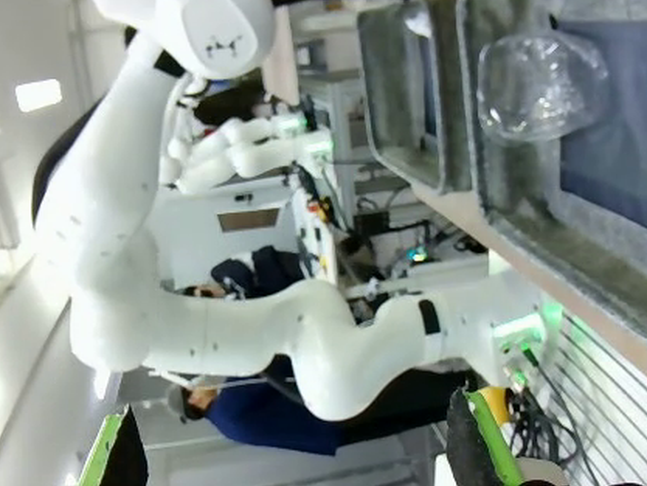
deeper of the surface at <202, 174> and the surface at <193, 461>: the surface at <193, 461>
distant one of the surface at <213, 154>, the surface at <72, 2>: the surface at <72, 2>
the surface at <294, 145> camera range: 7.3 ft
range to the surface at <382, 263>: 8.3 ft
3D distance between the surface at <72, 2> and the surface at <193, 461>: 15.4 ft
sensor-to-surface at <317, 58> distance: 10.6 ft
